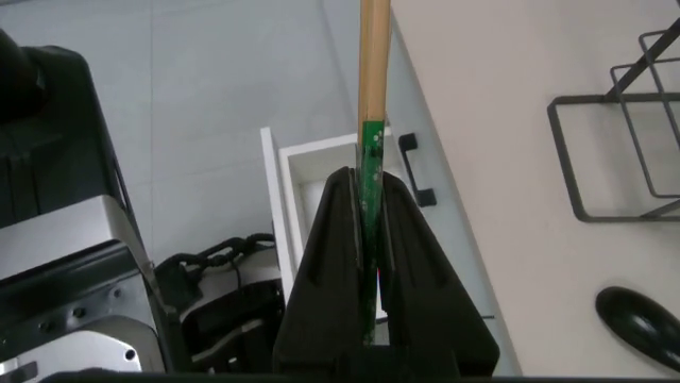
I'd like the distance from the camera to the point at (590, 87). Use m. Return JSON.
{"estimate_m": 0.316}
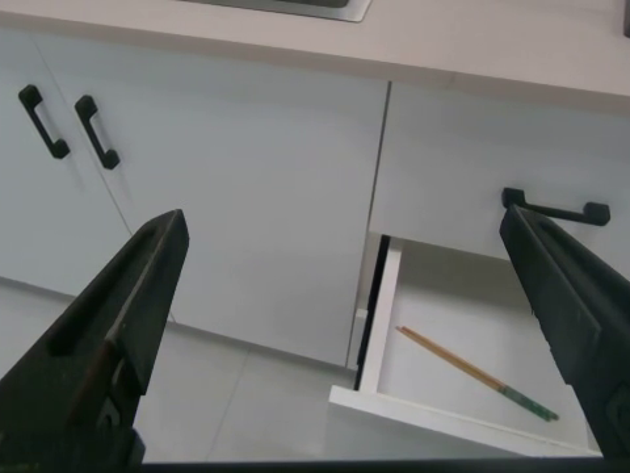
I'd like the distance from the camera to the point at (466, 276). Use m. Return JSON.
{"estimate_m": 0.699}
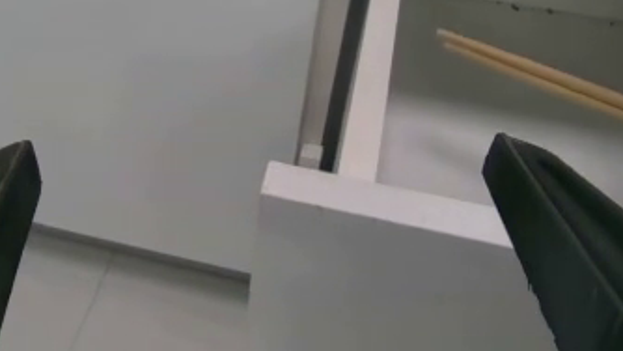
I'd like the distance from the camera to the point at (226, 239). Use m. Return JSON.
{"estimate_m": 0.577}
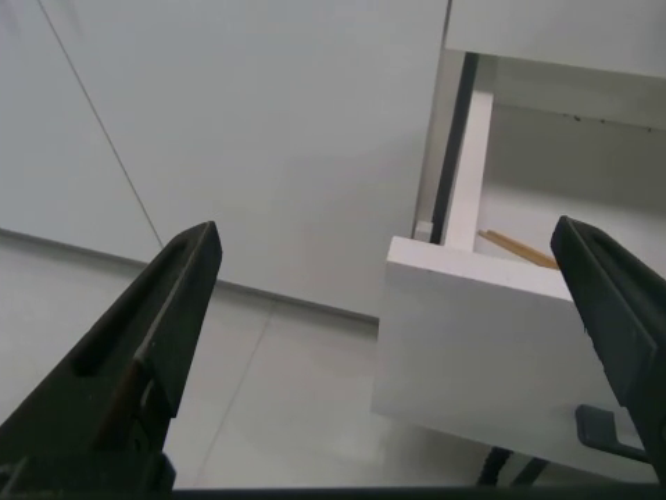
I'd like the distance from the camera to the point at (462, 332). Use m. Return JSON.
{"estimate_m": 0.253}
